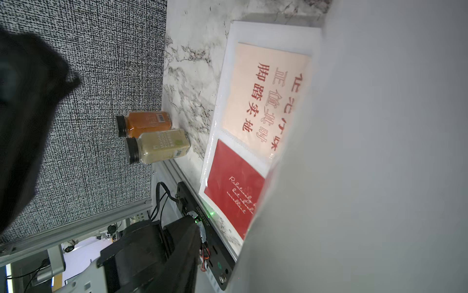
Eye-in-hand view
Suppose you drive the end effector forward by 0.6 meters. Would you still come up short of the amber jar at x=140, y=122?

No

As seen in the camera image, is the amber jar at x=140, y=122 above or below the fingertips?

Above

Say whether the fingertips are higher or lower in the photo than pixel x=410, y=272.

Higher

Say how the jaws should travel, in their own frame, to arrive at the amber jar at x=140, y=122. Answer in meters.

0.189 meters left; 0.034 meters down; 0.266 meters forward

